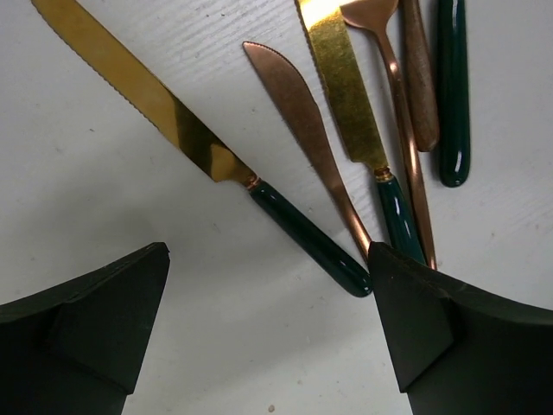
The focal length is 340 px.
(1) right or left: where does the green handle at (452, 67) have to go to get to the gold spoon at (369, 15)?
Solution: Left.
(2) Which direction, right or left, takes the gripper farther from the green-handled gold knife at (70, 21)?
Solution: Right.
